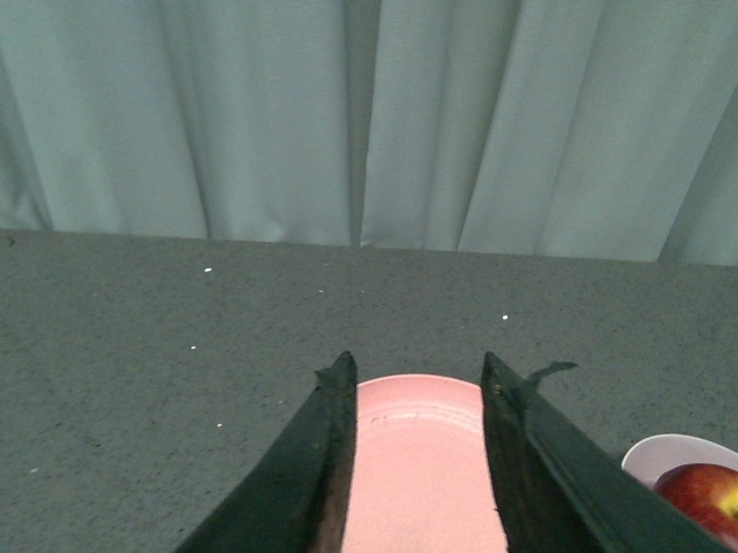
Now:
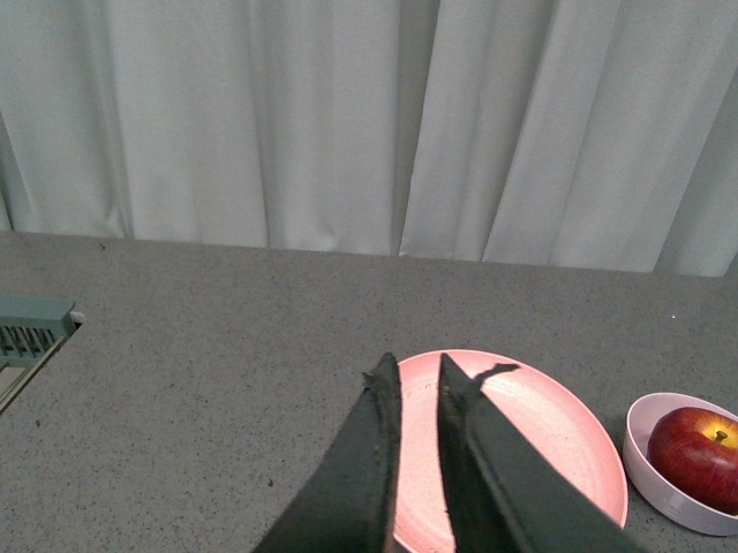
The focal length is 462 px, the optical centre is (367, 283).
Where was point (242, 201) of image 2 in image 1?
[172, 185]
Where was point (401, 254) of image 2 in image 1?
[362, 243]
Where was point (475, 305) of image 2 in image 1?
[444, 309]
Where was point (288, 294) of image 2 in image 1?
[222, 298]
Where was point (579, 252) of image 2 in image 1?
[571, 240]
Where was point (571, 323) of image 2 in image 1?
[558, 329]
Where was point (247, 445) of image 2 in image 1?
[136, 509]
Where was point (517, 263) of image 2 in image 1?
[498, 253]
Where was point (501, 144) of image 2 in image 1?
[476, 112]
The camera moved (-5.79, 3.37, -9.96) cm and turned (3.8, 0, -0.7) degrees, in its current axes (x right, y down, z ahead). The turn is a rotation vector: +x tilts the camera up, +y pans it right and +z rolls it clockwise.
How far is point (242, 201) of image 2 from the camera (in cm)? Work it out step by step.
Same point in image 1: (172, 185)
Lens distortion: small
With the camera's turn undone = (172, 185) rotated by (-3.8, 0, 0.7) degrees = (175, 214)
Shift in x = 175 - 242 = -67 px
Pixels from centre = 175 - 367 = -192 px
Depth = (focal length * move right - pixels from centre * move ahead) / shift = (462 * (-5.79) - (-192) * (-9.96)) / (-67) = (-2674.98 - 1912.32) / (-67) = -4587.3 / (-67) = 68.5 cm
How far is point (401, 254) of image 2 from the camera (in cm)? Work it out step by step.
Same point in image 1: (362, 243)
Lens distortion: small
With the camera's turn undone = (362, 243) rotated by (-3.8, 0, 0.7) degrees = (362, 274)
Shift in x = 362 - 401 = -39 px
Pixels from centre = 362 - 367 = -5 px
Depth = (focal length * move right - pixels from centre * move ahead) / shift = (462 * (-5.79) - (-5) * (-9.96)) / (-39) = (-2674.98 - 49.8) / (-39) = -2724.78 / (-39) = 69.9 cm
